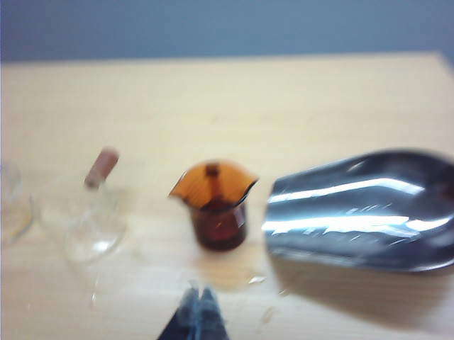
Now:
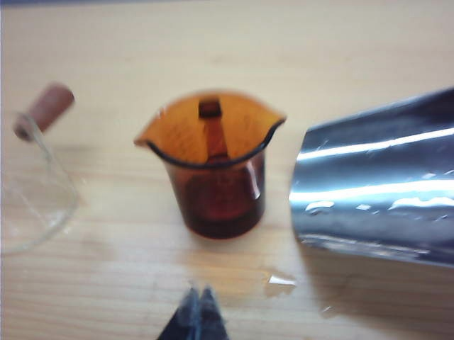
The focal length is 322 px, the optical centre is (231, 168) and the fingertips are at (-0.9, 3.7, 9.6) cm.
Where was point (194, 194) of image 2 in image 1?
[203, 225]
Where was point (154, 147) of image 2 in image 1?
[180, 197]
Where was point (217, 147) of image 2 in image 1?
[216, 196]
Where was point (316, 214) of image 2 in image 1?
[279, 237]
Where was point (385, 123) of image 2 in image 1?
[324, 177]
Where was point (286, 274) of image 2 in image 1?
[260, 272]
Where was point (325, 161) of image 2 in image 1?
[286, 203]
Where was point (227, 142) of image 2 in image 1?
[222, 191]
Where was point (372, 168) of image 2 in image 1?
[316, 206]
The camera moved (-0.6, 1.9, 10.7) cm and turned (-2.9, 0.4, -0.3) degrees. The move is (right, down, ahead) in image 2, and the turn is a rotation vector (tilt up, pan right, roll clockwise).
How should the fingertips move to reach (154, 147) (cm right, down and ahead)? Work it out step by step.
Same point in image 1: (180, 197)
Lens distortion: small
Corrected for the turn = (180, 197) rotated by (2.9, -0.4, 0.3) degrees = (178, 180)
Disparity in y = 180 - 147 = 33 px
Pixels from centre = 180 - 168 = 12 px
Depth = (focal length * move down - pixels from centre * move ahead) / disparity = (322 * 1.9 - 12 * 10.7) / 33 = (611.8 - 128.4) / 33 = 483.4 / 33 = 14.6 cm
Right of the camera = (x - centre x) * depth / focal length = (154 - 231) * 14.6 / 322 = -3.5 cm
Down from the camera = (y - centre y) * depth / focal length = (147 - 168) * 14.6 / 322 = -1.0 cm
Offset = (right, down, depth) - fingertips = (-3.5, -1.0, 14.6) - (-0.9, 3.7, 9.6) = (-2.6, -4.7, 5.0) cm
Between the fingers? no
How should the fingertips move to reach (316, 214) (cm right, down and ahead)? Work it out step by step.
Same point in image 1: (279, 237)
Lens distortion: small
Corrected for the turn = (279, 237) rotated by (2.9, -0.4, 0.3) degrees = (276, 220)
Disparity in x = 276 - 316 = -40 px
Pixels from centre = 276 - 231 = 45 px
Depth = (focal length * move right - pixels from centre * move ahead) / disparity = (322 * (-0.6) - 45 * 10.7) / (-40) = (-193.2 - 481.5) / (-40) = -674.7 / (-40) = 16.9 cm
Right of the camera = (x - centre x) * depth / focal length = (316 - 231) * 16.9 / 322 = 4.5 cm
Down from the camera = (y - centre y) * depth / focal length = (214 - 168) * 16.9 / 322 = 2.4 cm
Offset = (right, down, depth) - fingertips = (4.5, 2.4, 16.9) - (-0.9, 3.7, 9.6) = (5.4, -1.3, 7.3) cm
Between the fingers? no
